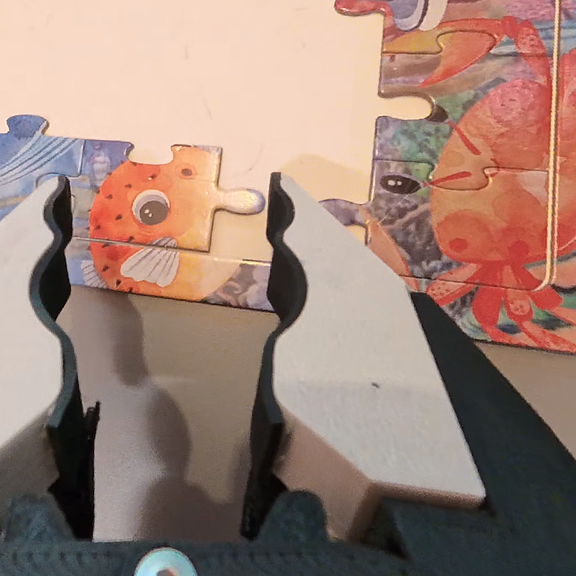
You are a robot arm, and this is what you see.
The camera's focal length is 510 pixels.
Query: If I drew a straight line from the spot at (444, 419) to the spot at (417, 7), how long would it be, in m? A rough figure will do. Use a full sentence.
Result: The straight-line distance between the spot at (444, 419) and the spot at (417, 7) is 0.14 meters.
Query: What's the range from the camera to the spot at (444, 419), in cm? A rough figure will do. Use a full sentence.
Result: The camera sees the spot at (444, 419) at a depth of 8 centimeters.
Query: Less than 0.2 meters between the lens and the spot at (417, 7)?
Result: yes
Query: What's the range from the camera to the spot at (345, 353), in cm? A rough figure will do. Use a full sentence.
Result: Measured from the camera, the spot at (345, 353) is 8 centimeters away.
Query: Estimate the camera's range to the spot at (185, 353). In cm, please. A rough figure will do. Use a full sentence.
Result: Looking through the camera, the spot at (185, 353) is about 15 centimeters away.
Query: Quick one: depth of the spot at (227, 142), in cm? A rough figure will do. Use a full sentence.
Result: Looking through the camera, the spot at (227, 142) is about 16 centimeters away.
